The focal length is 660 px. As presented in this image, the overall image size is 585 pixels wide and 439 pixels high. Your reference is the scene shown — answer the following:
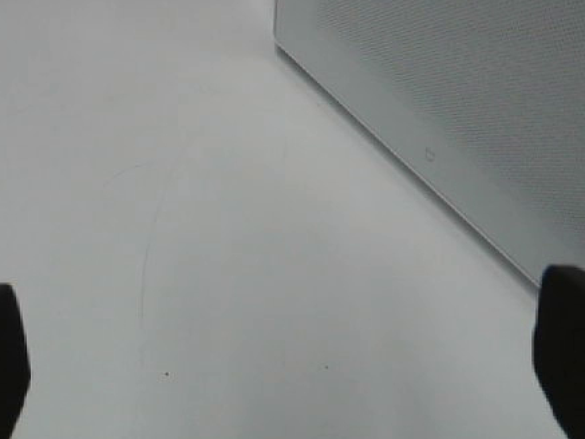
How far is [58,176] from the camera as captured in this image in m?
0.46

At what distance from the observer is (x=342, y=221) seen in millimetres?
446

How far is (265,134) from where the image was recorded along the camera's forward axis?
490mm

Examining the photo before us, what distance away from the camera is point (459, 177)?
42.0cm

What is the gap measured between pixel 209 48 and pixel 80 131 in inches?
5.19

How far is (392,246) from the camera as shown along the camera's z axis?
0.43 meters

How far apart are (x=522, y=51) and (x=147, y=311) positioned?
25.6cm

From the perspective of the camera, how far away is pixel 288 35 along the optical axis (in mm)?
513

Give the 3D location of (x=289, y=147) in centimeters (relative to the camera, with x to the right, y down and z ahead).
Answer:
(-0.2, -5.3, 48.3)

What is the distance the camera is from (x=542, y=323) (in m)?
0.12

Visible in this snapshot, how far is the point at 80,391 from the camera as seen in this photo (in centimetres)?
37.1

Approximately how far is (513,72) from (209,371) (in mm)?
231

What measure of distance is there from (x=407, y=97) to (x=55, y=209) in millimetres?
245

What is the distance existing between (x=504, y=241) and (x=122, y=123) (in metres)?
0.28

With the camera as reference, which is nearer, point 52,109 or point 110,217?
point 110,217

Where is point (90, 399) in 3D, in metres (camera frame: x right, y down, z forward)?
(-0.110, 0.098, 0.369)

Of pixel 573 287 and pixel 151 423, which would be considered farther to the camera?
pixel 151 423

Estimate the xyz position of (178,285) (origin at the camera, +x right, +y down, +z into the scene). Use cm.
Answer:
(-7.0, 4.1, 41.2)

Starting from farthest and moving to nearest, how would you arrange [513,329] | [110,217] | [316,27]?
1. [316,27]
2. [110,217]
3. [513,329]

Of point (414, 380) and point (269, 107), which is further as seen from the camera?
point (269, 107)

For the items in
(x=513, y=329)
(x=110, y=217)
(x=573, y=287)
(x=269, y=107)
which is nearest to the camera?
(x=573, y=287)

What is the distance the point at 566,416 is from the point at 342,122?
399 millimetres

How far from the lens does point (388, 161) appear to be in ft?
1.57
